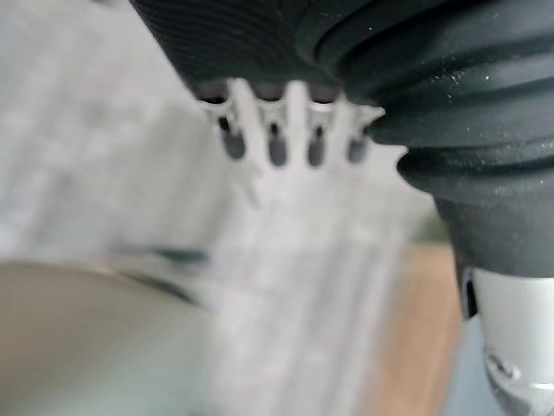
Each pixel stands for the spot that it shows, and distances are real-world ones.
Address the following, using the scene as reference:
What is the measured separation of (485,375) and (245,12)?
22.36 inches

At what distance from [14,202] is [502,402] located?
2.227ft

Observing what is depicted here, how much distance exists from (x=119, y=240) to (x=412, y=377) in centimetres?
63.4

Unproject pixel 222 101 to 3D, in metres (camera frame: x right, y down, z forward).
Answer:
(-0.027, -0.050, 0.114)

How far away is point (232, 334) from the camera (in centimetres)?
54.7

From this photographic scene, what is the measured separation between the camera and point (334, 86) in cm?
9.8

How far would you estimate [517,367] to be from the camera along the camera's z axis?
0.342 ft

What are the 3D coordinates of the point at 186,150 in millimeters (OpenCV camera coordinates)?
(-202, -135, 535)

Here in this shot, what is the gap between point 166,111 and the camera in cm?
52.8

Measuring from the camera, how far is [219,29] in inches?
2.77

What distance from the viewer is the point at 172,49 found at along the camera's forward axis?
79 millimetres

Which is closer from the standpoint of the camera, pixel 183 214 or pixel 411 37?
pixel 411 37

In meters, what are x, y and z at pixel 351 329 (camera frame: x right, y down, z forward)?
(0.160, 0.271, 0.627)

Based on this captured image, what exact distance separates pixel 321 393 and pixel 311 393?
0.086 feet

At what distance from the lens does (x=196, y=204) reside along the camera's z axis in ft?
1.757

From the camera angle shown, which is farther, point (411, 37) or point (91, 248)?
point (91, 248)

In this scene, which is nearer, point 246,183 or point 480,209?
point 480,209

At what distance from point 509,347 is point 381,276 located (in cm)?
57.8

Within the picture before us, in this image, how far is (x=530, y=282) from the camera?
82 mm

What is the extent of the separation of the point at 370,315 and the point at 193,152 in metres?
0.557

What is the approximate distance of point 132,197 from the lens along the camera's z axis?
0.505 meters
